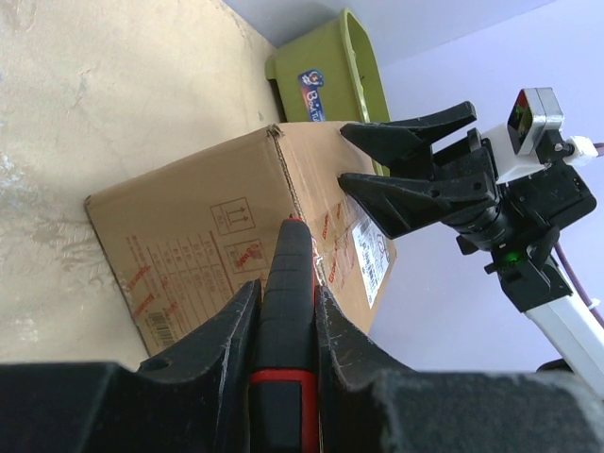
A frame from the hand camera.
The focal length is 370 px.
Between the spot at 260,76 and the spot at 413,360, the greater distance from the camera belongs to the spot at 413,360.
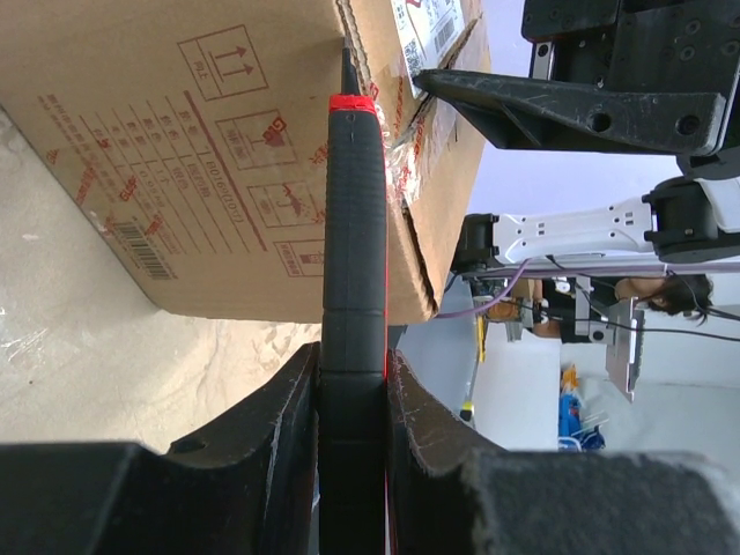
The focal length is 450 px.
Between the spot at 294,533 and the spot at 416,356, the greater distance from the camera belongs to the spot at 416,356.
